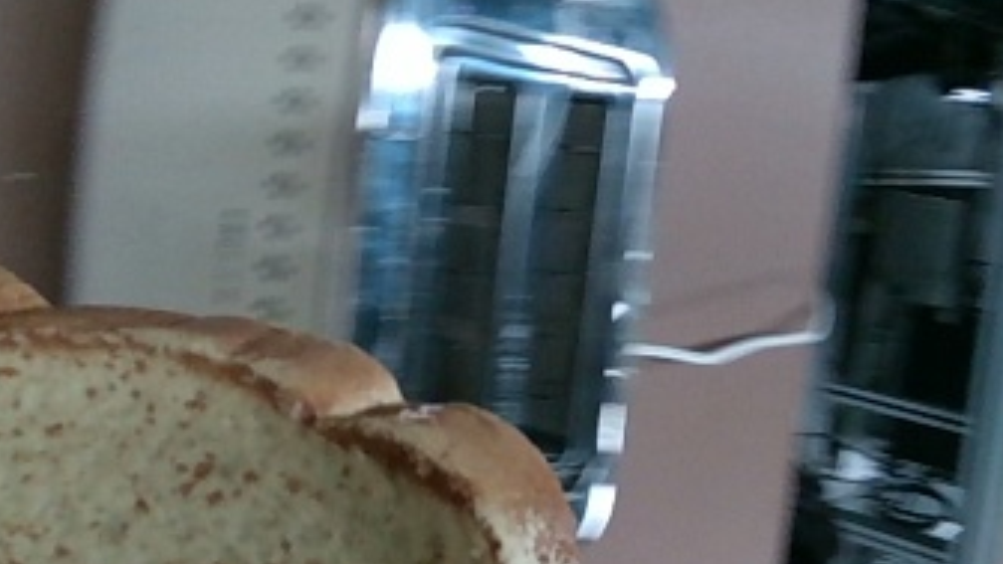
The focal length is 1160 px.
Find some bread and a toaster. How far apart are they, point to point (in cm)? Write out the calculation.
Bread: pixel (105, 553), depth: about 16.5 cm
Toaster: pixel (371, 123), depth: about 34.3 cm
Difference across the image: about 8.6 cm
Depth difference = 34.3 - 16.5 = 17.8 cm
Distance = sqrt(difference across the image^2 + depth difference^2) = sqrt(8.6^2 + 17.8^2) = 19.8 cm
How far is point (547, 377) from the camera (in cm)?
44.5
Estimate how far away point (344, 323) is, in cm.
34.9
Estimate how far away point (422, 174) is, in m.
0.360
